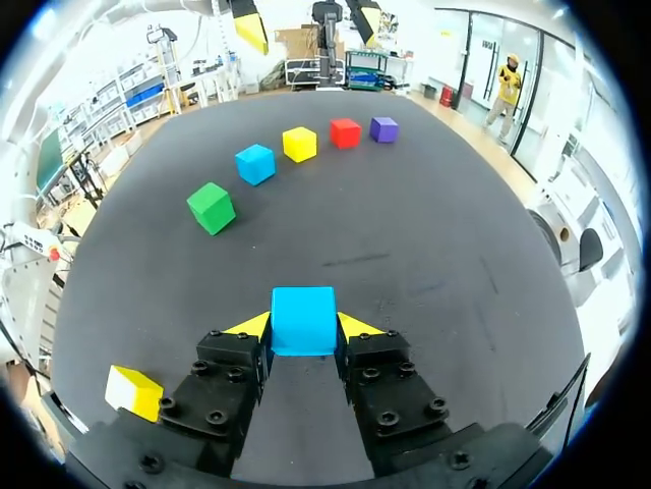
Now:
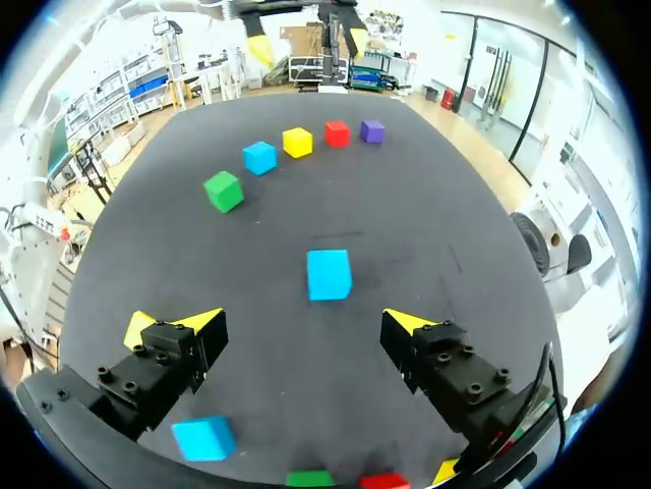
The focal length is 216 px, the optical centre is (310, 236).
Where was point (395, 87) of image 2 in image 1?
[393, 86]
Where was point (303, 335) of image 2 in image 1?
[318, 389]
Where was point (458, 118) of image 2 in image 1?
[457, 115]
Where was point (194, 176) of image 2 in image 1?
[180, 190]
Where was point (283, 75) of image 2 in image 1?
[280, 79]
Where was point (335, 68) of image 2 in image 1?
[332, 69]
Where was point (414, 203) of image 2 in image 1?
[439, 211]
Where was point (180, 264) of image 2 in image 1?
[165, 299]
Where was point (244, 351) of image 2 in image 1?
hidden
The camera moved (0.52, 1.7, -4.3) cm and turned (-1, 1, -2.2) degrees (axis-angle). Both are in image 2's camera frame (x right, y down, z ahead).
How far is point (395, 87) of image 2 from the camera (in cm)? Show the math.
Match in image 1: (393, 86)
Lens distortion: too large to triangulate
Depth by eye: about 325.6 cm
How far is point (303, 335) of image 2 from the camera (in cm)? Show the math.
Match in image 1: (318, 389)
Lens distortion: too large to triangulate
Depth by eye: about 15.3 cm
